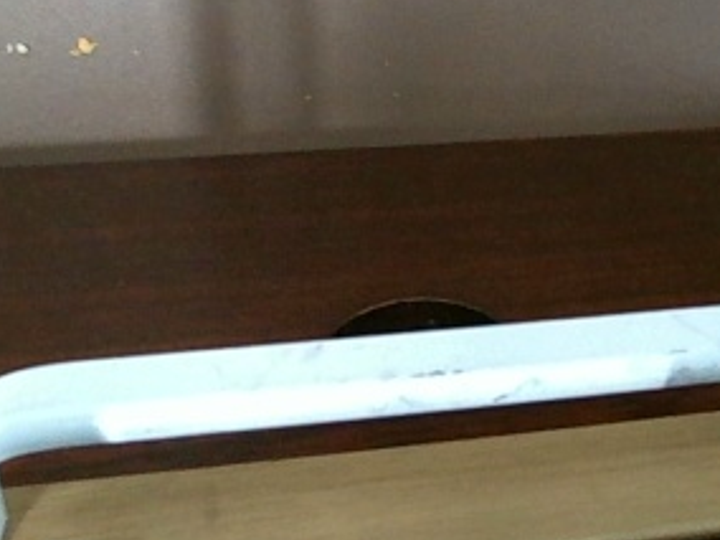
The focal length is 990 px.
Q: Which object has the greater depth, point (607, 84) or point (323, 488)? Tell me briefly.
A: I'd go with point (607, 84).
Q: For my depth test, please say which of the white handle at (437, 386) and point (36, 173) is the farther object. Tell me briefly.
A: Point (36, 173), I'd say.
Q: What's the camera depth reading for point (495, 500) in centimetres? A rough figure will do. Tell me briefly.
A: Looks like 17 cm.
Q: At what distance from the camera does point (234, 424) appear in centimetres? A rough figure will do. Tell me briefly.
A: 15 cm.
Q: What's the spatial distance between the white handle at (437, 386) and point (323, 488) in centimetres? A rough figure will do. Tell me briefly.
A: approx 3 cm
Q: For point (637, 163) and point (419, 275), whose distance to the camera is larger? Tell me briefly.
A: I'd go with point (637, 163).
